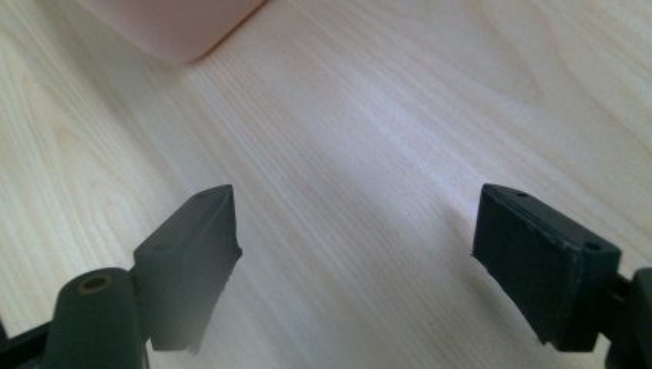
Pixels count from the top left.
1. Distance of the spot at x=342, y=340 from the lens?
Close to 12.7 centimeters.
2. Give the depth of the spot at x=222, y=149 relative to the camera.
15.0 centimeters or so.
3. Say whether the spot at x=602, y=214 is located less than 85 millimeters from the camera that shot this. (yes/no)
no
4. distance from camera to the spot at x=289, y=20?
I'd estimate 15.4 centimeters.
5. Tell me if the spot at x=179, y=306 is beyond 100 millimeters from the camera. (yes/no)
no
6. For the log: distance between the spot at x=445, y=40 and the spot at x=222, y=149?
They're about 10.6 centimeters apart.
